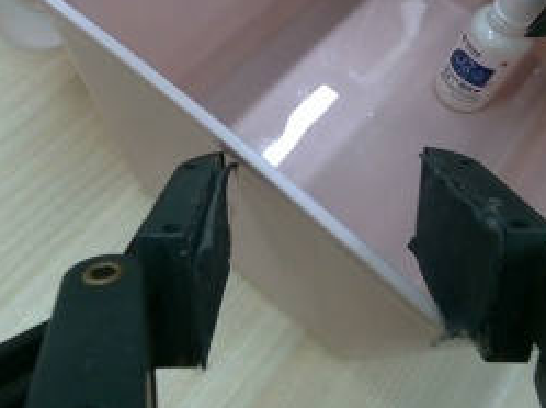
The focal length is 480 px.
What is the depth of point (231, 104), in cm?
24.5
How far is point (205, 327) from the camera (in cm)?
7.4
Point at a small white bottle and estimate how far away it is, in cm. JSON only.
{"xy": [492, 49], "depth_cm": 21.1}
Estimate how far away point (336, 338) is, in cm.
16.8
